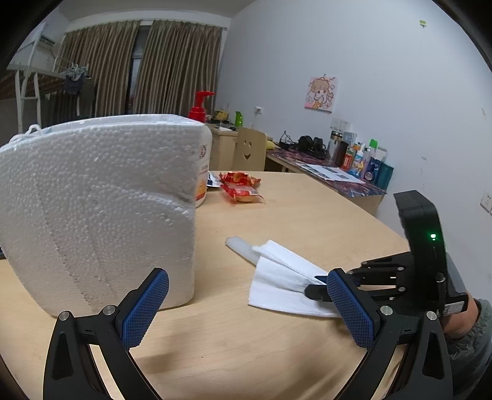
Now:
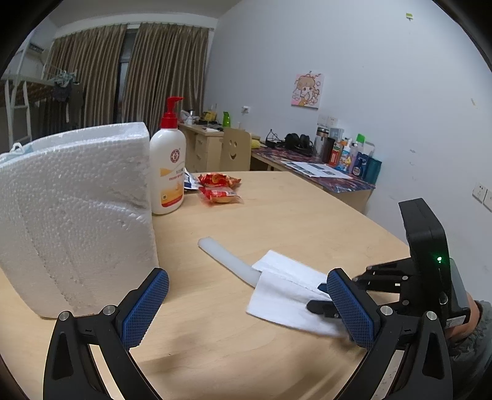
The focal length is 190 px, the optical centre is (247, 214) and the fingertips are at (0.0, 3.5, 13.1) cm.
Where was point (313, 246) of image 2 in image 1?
[333, 248]
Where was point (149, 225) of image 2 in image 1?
[193, 221]
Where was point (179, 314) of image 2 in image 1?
[209, 315]
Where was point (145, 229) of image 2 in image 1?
[189, 225]
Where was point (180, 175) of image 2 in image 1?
[205, 172]
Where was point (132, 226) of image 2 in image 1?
[176, 221]
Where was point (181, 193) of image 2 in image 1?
[204, 190]
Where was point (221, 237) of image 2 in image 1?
[247, 237]
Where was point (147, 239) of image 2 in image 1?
[189, 236]
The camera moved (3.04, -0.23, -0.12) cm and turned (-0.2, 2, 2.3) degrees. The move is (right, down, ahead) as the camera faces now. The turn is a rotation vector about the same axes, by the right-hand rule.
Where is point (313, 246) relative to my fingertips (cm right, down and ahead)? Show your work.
Match in image 1: (333, 248)
Lens distortion: too large to triangulate
Depth: about 30.5 cm
Right of the camera: about 11.2 cm
Down from the camera: about 5.4 cm
Offset = (right, down, depth) - fingertips = (11.2, 5.4, 30.5) - (0.0, 3.5, 13.1) = (11.2, 1.9, 17.4) cm
Between the fingers? no
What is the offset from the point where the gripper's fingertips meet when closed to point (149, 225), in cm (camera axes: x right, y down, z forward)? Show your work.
Match in image 1: (193, 221)
Lens distortion: too large to triangulate
Depth: about 12.3 cm
Right of the camera: about -7.0 cm
Down from the camera: about 0.8 cm
Offset = (right, down, depth) - fingertips = (-7.0, 0.8, 12.3) - (0.0, 3.5, 13.1) = (-7.0, -2.7, -0.8) cm
Between the fingers? no
